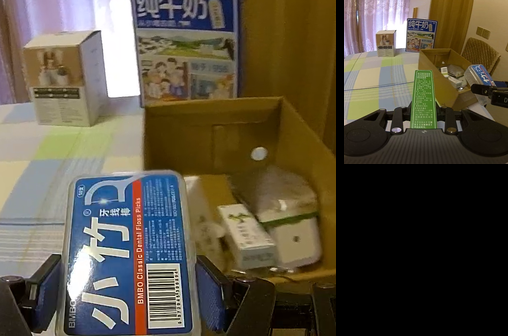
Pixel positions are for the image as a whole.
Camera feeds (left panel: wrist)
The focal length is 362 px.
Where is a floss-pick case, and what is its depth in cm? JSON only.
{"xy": [129, 263], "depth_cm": 12.7}
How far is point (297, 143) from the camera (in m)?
0.453
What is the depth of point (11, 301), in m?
0.084
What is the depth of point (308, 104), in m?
0.869
